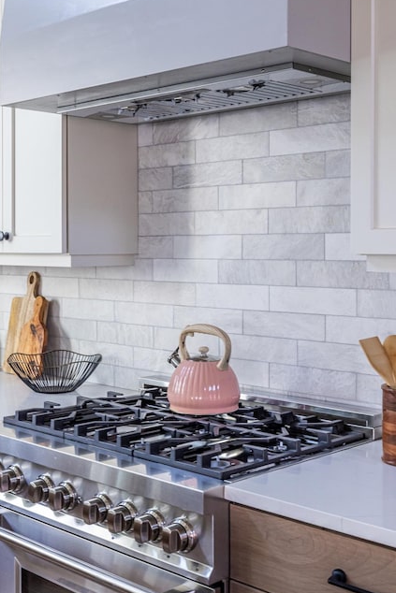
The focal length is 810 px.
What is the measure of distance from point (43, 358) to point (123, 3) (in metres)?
1.49

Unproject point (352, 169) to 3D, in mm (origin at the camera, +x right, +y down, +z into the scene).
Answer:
(344, -282, 1792)

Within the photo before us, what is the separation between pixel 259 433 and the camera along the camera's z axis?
200 cm

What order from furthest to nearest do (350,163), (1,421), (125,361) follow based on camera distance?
(125,361)
(1,421)
(350,163)

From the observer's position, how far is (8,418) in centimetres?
225

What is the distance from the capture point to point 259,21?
1.70 metres

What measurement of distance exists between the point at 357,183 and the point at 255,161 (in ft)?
2.13

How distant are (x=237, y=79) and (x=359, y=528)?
3.56 ft

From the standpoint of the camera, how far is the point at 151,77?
1.97 metres

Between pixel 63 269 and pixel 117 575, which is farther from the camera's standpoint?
pixel 63 269

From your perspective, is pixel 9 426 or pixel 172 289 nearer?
pixel 9 426

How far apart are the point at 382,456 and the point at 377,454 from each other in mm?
55

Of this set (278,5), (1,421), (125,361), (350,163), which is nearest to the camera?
(278,5)

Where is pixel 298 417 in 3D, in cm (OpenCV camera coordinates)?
(27, 32, 219)

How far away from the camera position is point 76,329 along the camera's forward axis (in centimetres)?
300

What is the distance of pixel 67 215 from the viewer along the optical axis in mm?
2551

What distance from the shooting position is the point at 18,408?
2522 millimetres

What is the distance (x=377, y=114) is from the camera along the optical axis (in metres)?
1.74

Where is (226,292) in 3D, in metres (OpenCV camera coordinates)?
(0.09, -0.01, 2.49)

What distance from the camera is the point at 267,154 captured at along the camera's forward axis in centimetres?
235

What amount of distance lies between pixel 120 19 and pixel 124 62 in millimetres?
110

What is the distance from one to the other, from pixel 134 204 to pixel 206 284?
0.43 meters

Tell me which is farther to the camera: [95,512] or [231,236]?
[231,236]
